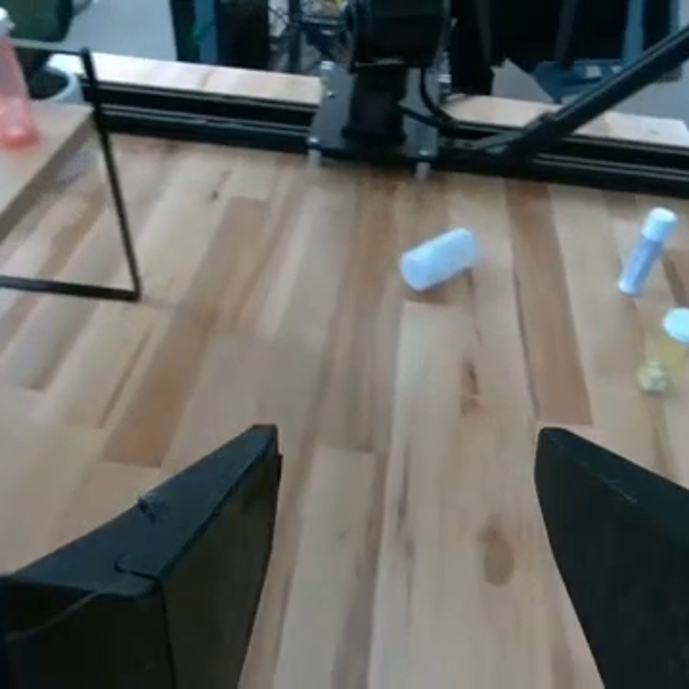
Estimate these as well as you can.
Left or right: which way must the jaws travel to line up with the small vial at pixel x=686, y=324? right
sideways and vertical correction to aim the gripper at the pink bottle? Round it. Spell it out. left twenty centimetres; up seven centimetres
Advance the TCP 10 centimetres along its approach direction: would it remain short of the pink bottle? yes
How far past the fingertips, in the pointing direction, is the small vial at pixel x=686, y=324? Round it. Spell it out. twenty-eight centimetres
